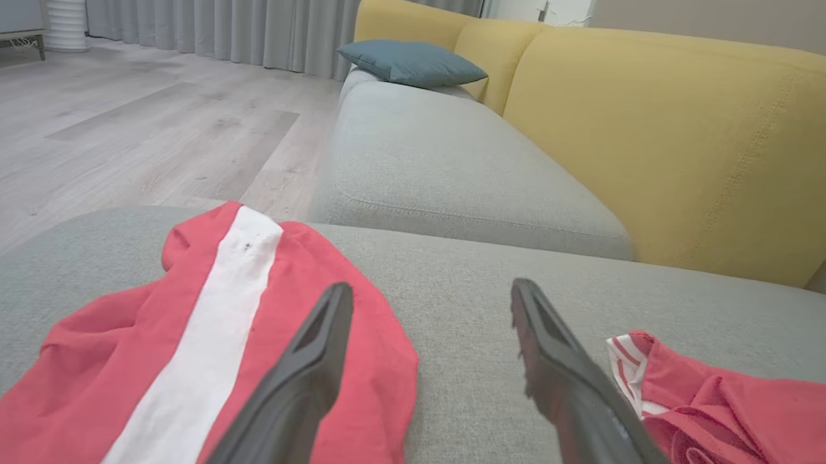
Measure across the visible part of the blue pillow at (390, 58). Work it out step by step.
Physical size ≈ 64.4 cm
Edges: (338, 48), (485, 77)
Size in the image = sqrt((485 - 338)^2 + (77 - 48)^2) = 150 px
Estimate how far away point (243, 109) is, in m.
2.115
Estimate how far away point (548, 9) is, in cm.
206.7
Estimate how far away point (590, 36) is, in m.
1.123
